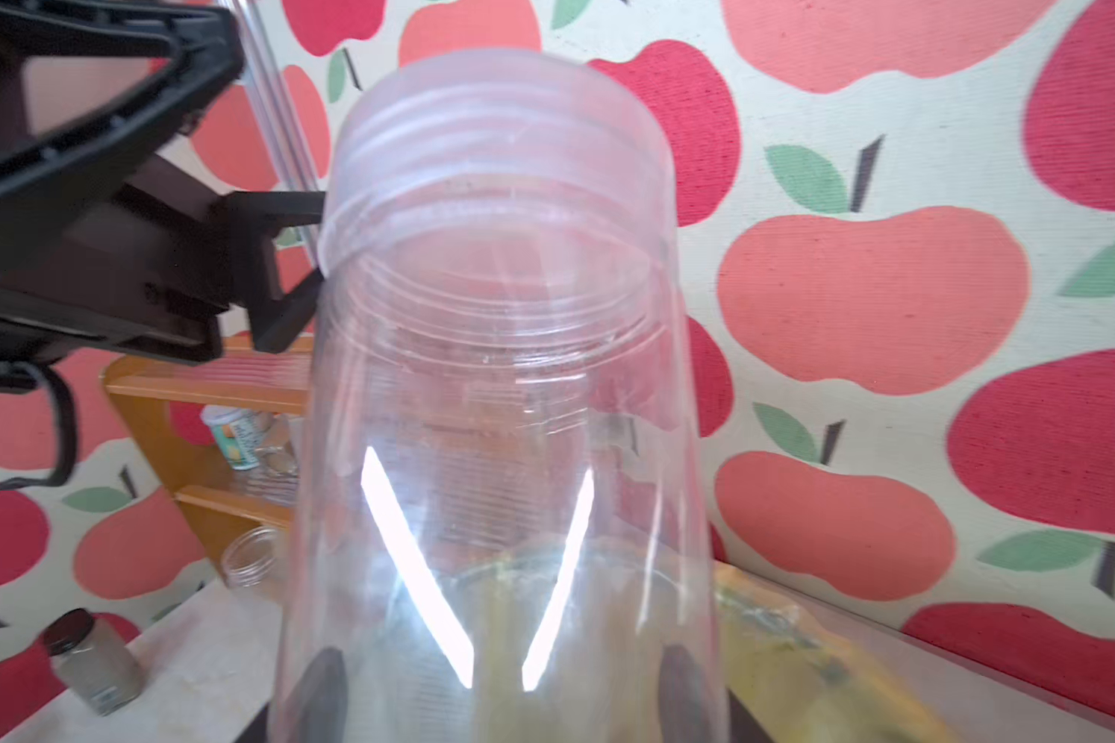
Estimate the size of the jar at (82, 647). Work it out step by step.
Physical size ≈ 11.0 cm
Edges: (61, 617), (122, 705)
Apparent size = √((122 - 61)² + (705 - 617)²) = 107 px
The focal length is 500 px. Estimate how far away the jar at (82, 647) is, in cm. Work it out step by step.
Distance from the camera = focal length · physical size / apparent size = 500 · 11.0 / 107 = 51.4 cm
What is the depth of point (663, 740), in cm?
6.1
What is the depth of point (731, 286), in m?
0.428
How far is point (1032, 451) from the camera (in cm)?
35.1
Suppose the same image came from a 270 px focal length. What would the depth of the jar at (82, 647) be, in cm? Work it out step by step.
Distance from the camera = focal length · physical size / apparent size = 270 · 11.0 / 107 = 27.8 cm
